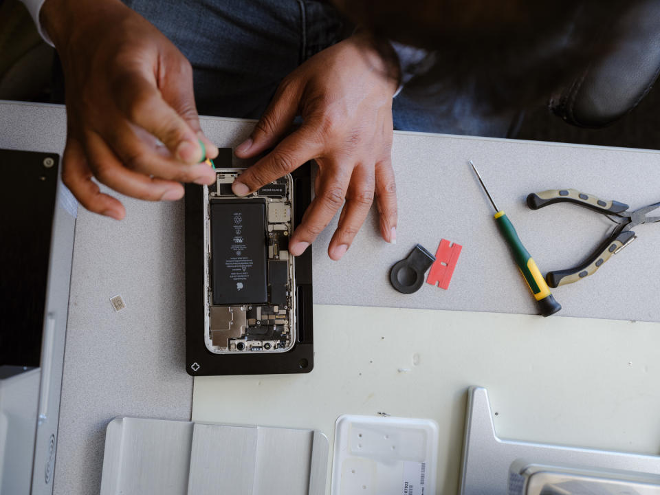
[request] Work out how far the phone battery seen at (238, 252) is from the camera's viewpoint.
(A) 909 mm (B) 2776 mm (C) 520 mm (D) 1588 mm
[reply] C
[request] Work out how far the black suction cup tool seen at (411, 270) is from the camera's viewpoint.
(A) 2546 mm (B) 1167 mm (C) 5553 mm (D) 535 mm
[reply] D
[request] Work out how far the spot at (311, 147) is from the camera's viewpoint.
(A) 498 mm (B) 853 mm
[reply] A
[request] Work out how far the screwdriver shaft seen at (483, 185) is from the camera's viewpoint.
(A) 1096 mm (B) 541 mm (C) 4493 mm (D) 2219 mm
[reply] B
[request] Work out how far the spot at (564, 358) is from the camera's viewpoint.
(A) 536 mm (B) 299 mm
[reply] A
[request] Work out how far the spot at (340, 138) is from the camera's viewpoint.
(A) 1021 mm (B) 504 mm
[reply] B
